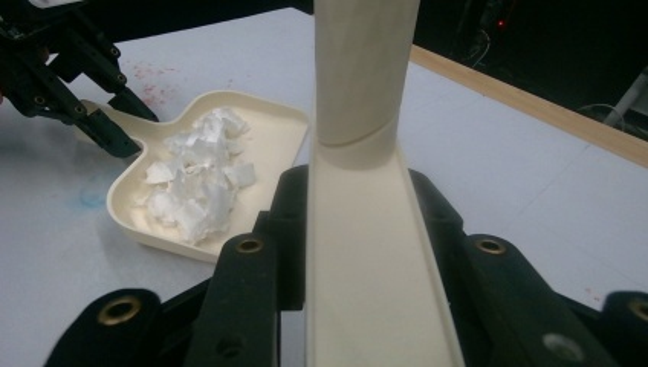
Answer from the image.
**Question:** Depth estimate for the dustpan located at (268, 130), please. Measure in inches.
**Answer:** 12.7 in

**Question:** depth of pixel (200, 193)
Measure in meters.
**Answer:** 0.248 m

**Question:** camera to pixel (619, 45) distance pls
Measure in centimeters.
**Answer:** 125.6 cm

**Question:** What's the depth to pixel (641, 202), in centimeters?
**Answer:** 27.6 cm

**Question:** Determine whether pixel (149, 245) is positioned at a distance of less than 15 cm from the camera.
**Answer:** No

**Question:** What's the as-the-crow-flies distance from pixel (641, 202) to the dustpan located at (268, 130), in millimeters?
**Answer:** 329 mm

